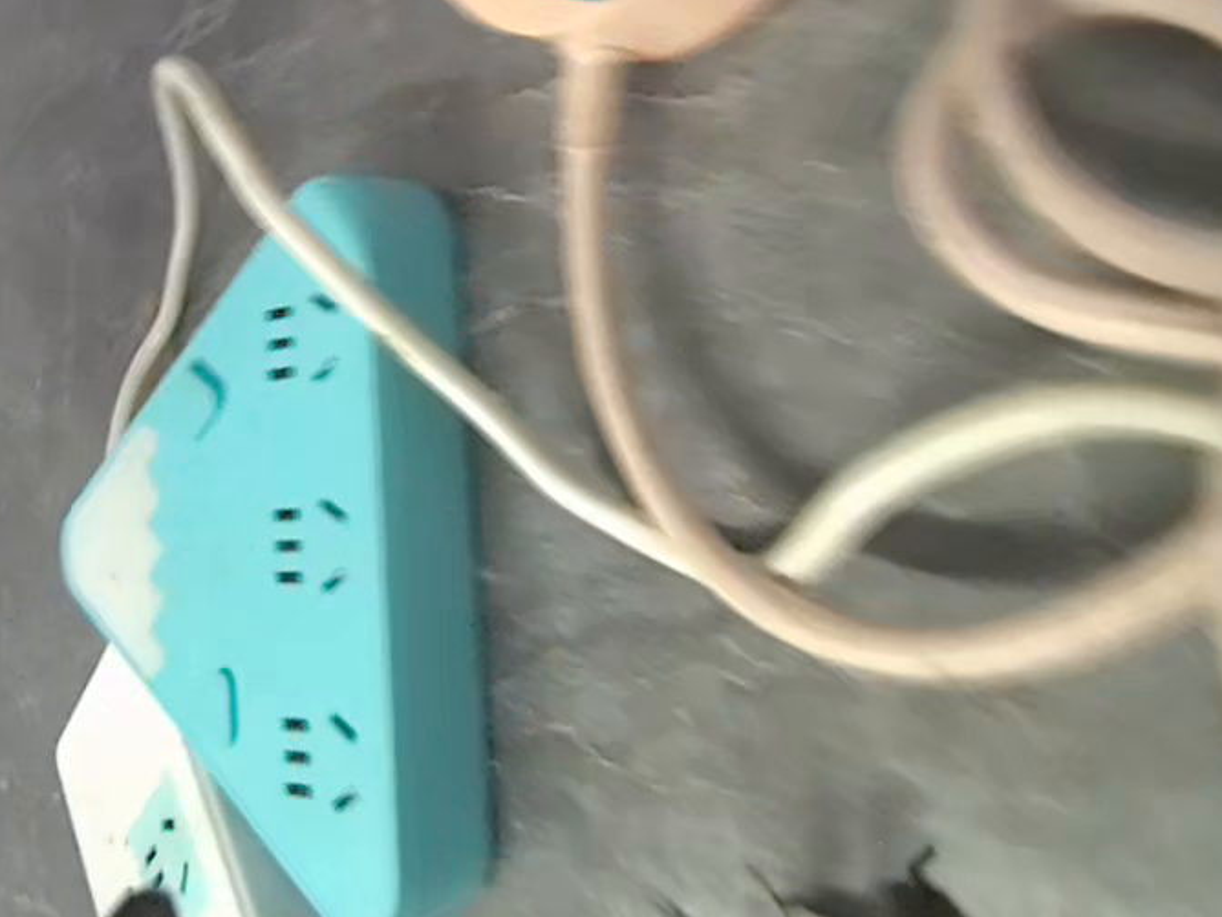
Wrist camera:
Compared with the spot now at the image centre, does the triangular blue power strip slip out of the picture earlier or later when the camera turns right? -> earlier
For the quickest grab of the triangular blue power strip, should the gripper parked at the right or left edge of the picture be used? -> left
